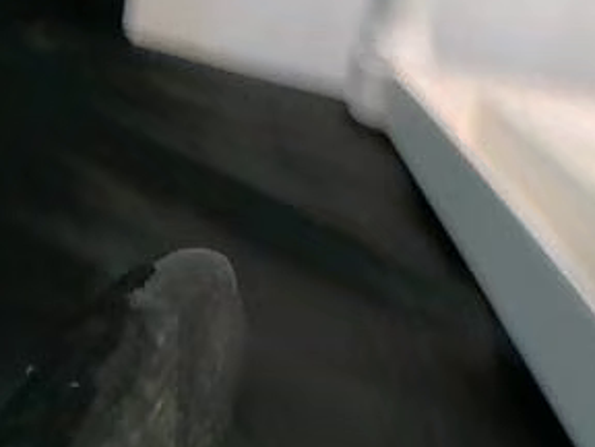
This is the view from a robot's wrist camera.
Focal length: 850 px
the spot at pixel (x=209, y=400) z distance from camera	0.085 m.
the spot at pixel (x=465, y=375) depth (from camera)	0.294 m.
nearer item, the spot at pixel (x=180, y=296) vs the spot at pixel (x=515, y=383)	The spot at pixel (x=180, y=296).
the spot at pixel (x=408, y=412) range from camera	0.269 m.
